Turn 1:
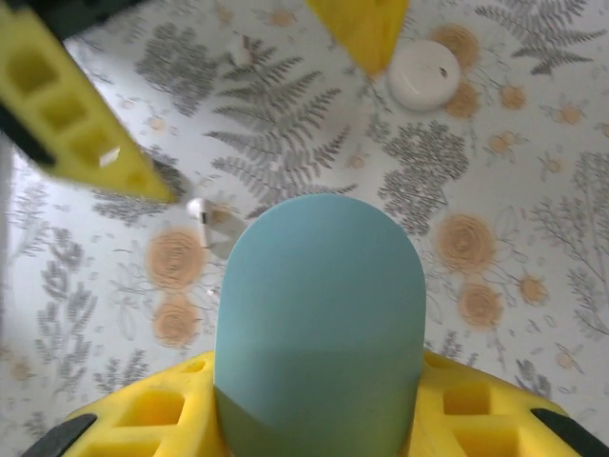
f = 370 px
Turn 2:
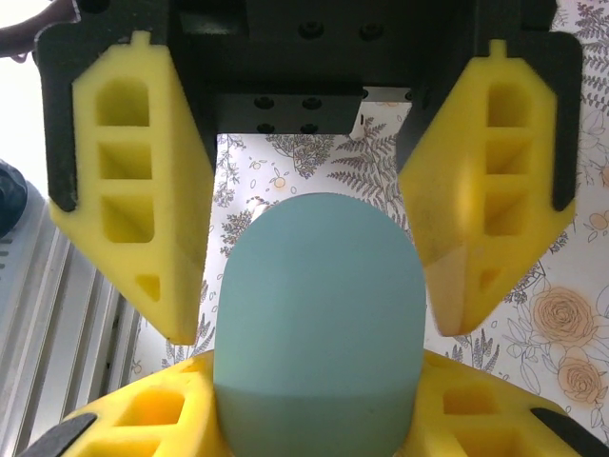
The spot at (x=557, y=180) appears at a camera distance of 3.2 in.
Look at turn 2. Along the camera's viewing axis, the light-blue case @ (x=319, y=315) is 2.7 in out.
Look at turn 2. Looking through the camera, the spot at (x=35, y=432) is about 10.5 in away.
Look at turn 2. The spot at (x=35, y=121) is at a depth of 14.0 in.
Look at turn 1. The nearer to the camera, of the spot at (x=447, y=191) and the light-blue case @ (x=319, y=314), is the light-blue case @ (x=319, y=314).
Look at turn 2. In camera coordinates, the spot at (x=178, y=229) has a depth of 3.1 in.
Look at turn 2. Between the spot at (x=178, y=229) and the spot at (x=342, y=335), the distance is 1.6 in.
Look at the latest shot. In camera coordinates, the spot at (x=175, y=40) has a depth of 3.1 in.
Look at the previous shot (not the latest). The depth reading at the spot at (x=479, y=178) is 10.2 in.
